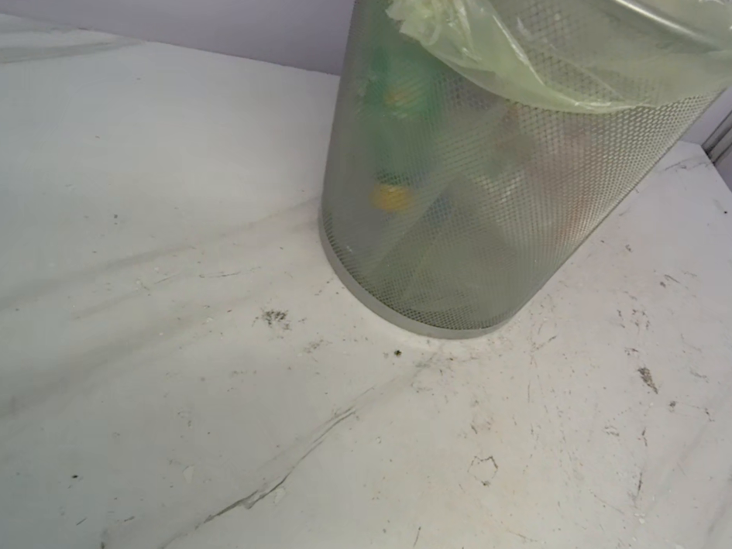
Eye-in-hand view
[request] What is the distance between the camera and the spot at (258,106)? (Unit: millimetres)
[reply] 557 millimetres
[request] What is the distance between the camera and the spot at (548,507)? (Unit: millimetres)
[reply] 375 millimetres
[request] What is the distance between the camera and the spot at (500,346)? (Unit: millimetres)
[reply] 454 millimetres
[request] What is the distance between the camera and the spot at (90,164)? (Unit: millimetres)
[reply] 459 millimetres
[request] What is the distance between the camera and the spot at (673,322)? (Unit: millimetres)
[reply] 533 millimetres
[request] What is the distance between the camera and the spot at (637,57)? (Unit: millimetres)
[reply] 223 millimetres
